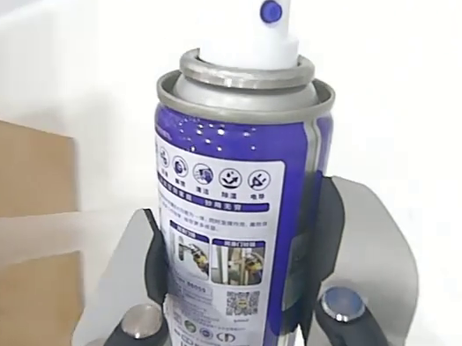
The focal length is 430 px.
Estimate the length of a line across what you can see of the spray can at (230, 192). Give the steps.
True size ≈ 3.8 cm
Edge pixels: (159, 192), (317, 192)
Size in the image = 317 - 159 = 158 px
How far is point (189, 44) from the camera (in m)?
0.407
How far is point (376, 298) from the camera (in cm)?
8.8
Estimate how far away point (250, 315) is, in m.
0.111
